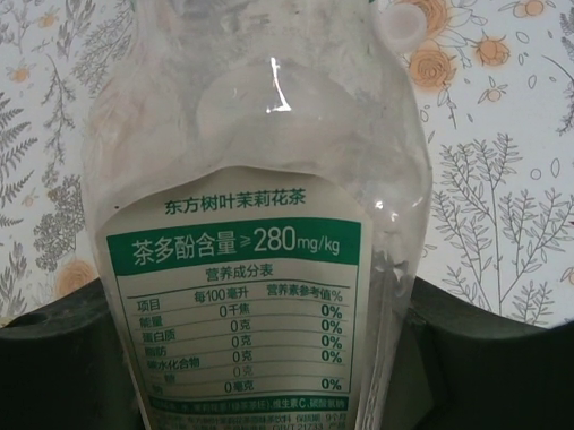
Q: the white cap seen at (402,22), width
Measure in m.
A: 0.030 metres
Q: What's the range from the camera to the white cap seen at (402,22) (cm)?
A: 30.9 centimetres
